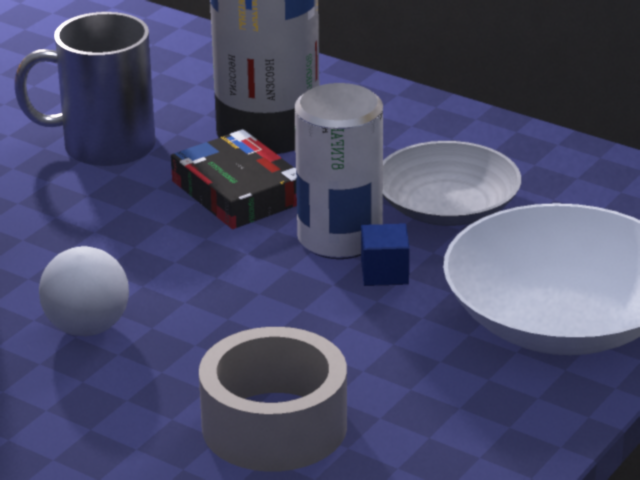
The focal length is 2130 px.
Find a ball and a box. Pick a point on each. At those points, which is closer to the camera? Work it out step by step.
Ball: pixel (83, 291), depth ≈ 151.2 cm
Box: pixel (236, 178), depth ≈ 168.8 cm
Compare the depths: 151.2 < 168.8
Answer: ball
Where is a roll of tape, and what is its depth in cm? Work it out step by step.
Pixel: (273, 424)
Edge pixels: (200, 399), (346, 399)
Size in pixels = 346 - 200 = 146 px
Actual size ≈ 9.8 cm
Depth = focal length * actual size / size in pixels = 2130 * 9.8 / 146 = 143.0 cm
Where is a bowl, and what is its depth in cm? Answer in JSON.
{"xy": [551, 277], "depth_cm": 160.1}
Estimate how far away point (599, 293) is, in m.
1.58
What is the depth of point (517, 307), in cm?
157.0
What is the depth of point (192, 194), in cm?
171.2
